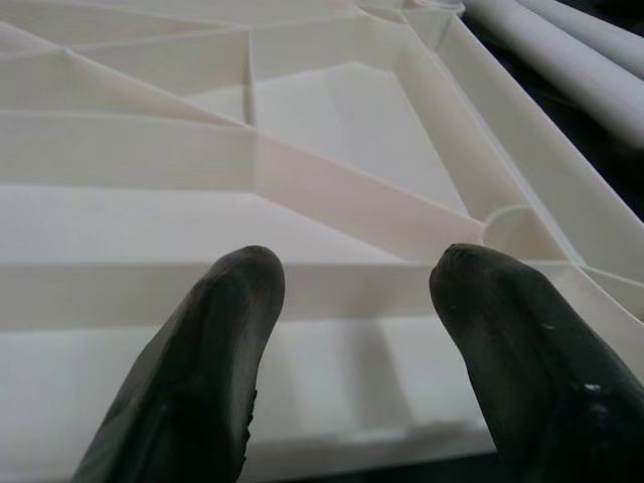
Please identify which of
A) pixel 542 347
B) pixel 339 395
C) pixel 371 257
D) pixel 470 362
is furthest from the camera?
pixel 371 257

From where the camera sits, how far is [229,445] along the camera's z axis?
0.063 metres

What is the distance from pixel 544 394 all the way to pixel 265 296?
0.054 meters

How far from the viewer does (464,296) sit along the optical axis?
0.282 feet

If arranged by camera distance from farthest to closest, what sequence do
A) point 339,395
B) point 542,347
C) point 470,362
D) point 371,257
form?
point 371,257, point 339,395, point 470,362, point 542,347

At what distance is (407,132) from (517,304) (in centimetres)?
17.3

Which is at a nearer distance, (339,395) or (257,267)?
(257,267)

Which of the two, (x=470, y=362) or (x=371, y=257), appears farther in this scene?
(x=371, y=257)

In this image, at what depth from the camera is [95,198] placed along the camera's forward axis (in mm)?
160

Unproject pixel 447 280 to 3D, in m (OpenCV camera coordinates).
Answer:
(0.028, 0.009, 0.096)

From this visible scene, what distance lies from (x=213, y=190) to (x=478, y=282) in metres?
0.124

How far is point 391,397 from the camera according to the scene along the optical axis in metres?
0.131

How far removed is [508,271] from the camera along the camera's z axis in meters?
0.077

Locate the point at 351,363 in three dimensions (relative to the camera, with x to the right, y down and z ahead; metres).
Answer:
(0.008, 0.042, 0.138)

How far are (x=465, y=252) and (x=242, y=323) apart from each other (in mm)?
53

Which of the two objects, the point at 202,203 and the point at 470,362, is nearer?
the point at 470,362

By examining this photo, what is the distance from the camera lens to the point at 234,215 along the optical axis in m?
0.167

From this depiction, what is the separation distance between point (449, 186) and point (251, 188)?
0.094 meters

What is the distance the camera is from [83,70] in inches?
6.52

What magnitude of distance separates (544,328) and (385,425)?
0.253 ft

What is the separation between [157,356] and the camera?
6.2 cm

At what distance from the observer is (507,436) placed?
2.63 inches

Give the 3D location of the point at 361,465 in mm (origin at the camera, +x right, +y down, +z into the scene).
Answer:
(10, 67, 120)
